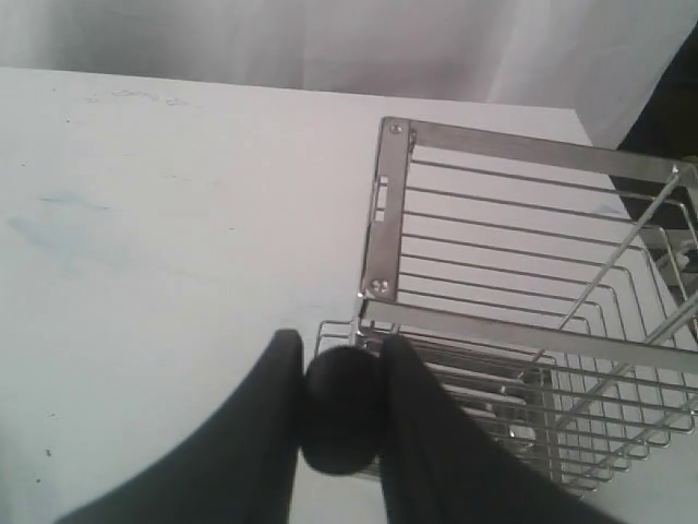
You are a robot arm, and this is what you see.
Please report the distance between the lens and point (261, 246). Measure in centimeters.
approximately 47.6 cm
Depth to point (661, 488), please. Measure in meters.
approximately 0.365 m
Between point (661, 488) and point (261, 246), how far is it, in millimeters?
approximately 349 mm
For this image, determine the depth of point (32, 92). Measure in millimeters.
approximately 590 mm
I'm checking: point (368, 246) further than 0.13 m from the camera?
yes
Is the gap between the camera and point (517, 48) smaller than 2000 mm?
yes
